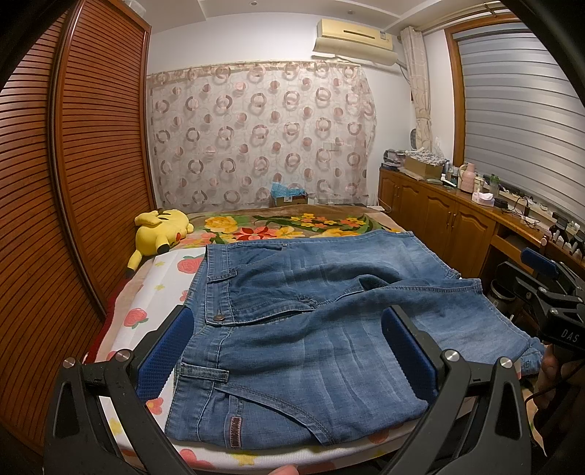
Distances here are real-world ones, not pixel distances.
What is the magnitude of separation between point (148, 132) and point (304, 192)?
1.649m

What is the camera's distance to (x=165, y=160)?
6.087ft

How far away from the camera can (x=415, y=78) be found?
4.710ft

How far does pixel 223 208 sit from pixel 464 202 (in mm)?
2018

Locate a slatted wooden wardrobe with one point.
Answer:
(55, 201)

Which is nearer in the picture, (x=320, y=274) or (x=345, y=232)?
(x=320, y=274)

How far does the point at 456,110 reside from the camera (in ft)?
3.912

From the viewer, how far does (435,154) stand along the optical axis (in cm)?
154.3

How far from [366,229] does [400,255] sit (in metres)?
0.835

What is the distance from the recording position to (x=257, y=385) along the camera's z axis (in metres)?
0.208

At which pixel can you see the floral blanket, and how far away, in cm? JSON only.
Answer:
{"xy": [293, 227], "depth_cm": 125.4}

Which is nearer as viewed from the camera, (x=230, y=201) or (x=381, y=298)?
(x=381, y=298)

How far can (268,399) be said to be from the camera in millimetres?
192

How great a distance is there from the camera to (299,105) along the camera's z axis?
176.9 cm

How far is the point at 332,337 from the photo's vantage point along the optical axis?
0.266 m

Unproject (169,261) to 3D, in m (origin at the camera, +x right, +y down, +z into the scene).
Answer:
(-0.257, 0.034, 0.452)

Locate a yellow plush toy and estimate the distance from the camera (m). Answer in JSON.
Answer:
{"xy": [159, 232], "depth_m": 0.882}

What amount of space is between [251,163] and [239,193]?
29.9cm

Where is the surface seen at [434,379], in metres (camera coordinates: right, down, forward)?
(0.050, 0.045, 0.054)

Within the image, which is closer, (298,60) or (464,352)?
(464,352)
